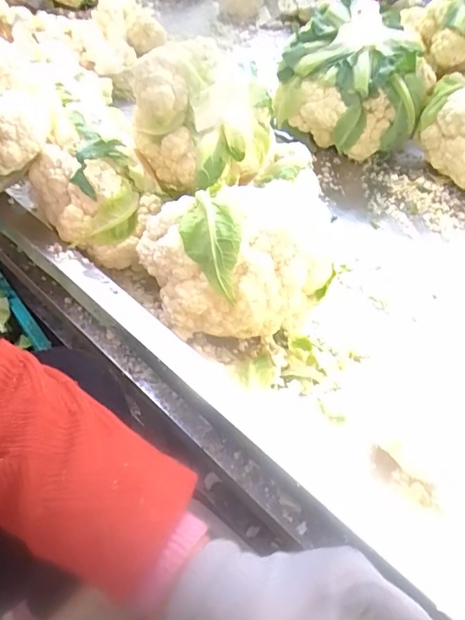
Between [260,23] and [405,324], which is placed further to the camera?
[260,23]

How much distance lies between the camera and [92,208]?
478 millimetres

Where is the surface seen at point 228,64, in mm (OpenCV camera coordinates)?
(-4, -246, 497)

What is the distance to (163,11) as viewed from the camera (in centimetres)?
118.0

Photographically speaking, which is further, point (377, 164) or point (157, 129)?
point (377, 164)

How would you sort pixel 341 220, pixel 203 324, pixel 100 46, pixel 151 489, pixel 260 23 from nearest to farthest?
pixel 151 489 → pixel 203 324 → pixel 341 220 → pixel 100 46 → pixel 260 23

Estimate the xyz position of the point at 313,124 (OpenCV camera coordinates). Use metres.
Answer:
(0.123, -0.280, 0.746)

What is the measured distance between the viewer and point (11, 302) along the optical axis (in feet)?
2.194

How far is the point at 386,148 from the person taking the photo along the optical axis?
0.758 m

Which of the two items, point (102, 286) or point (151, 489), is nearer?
point (151, 489)

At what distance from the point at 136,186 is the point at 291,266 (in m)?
0.196

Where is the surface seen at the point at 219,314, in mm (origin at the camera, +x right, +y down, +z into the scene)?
(-12, 5, 436)

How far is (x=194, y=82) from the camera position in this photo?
0.455 metres

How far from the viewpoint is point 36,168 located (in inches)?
19.24

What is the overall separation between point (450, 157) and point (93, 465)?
651 millimetres

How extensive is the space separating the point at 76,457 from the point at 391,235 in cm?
54.7

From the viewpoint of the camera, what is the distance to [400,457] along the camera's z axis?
0.433 metres

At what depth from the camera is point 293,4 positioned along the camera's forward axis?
110.1 centimetres

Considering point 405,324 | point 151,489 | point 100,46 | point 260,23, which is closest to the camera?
point 151,489

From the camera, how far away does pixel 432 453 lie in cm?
44.3

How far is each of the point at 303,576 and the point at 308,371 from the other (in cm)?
27.0

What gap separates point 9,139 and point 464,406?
20.30 inches

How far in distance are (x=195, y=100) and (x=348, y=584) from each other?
416 mm
